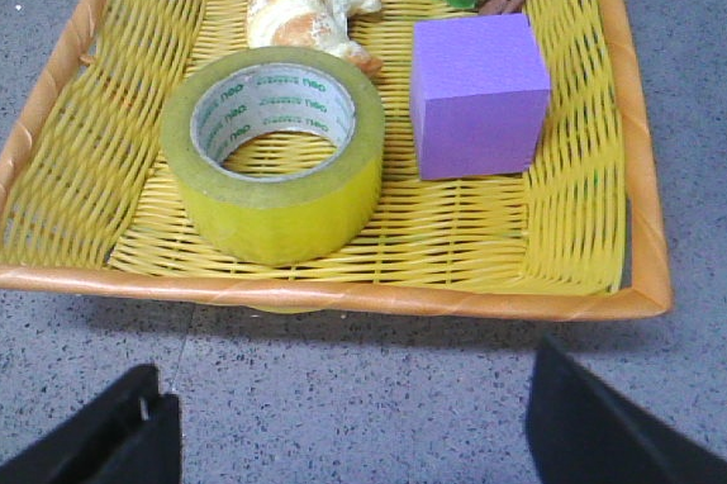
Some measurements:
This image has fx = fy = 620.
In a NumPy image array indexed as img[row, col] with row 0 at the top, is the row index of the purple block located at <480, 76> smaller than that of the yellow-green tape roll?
yes
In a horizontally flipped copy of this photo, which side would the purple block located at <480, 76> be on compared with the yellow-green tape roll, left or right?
left
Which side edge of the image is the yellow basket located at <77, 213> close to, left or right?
left
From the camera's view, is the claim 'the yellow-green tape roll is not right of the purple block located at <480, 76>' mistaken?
no
